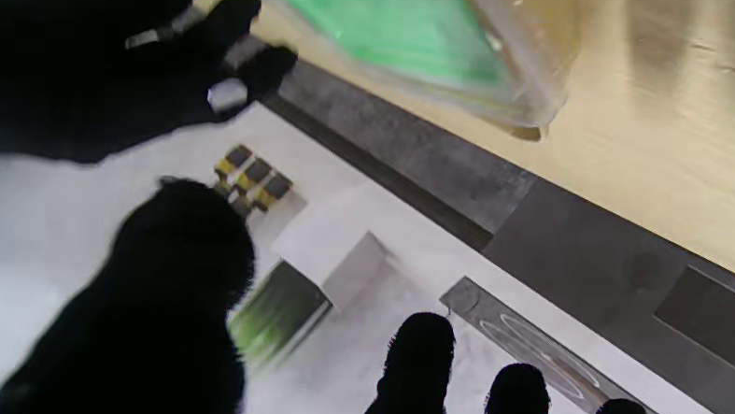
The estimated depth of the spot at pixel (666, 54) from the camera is 0.176 m.
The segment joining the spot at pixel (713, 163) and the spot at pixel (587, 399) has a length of 0.247 m.
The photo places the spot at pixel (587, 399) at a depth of 0.386 m.
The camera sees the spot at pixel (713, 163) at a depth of 0.218 m.
